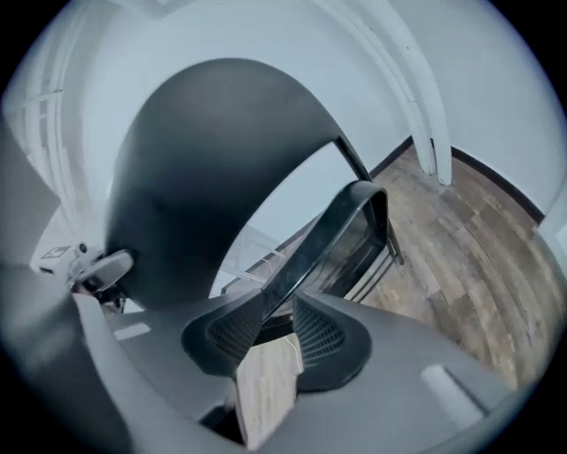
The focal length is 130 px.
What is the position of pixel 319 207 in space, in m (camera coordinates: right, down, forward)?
(0.343, -0.150, 1.169)

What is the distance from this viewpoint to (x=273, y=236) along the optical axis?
4.595 ft

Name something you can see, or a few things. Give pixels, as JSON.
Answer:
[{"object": "seat", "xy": [213, 151]}]

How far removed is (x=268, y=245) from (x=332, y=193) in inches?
32.75

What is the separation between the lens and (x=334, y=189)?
1054 millimetres

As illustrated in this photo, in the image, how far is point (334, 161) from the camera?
2.967 ft

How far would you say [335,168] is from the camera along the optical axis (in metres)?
0.94

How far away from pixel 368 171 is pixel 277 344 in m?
1.67

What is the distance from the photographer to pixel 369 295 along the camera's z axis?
0.64m

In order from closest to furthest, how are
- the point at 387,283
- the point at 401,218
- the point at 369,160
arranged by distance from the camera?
the point at 387,283 → the point at 401,218 → the point at 369,160

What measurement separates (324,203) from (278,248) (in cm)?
74.0

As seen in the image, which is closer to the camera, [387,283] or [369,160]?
[387,283]

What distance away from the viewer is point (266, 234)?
1383mm

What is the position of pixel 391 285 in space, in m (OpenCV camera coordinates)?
(0.605, 0.338, 0.575)

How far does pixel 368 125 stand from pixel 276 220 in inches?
42.48

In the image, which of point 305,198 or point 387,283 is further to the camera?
point 305,198

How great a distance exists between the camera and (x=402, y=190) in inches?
29.07

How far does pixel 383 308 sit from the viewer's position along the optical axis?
54.7cm
